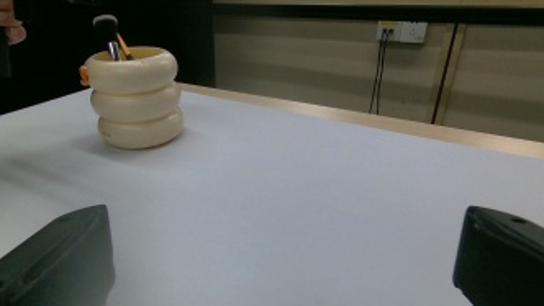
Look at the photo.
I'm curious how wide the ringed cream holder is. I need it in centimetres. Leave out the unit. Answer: 9.7
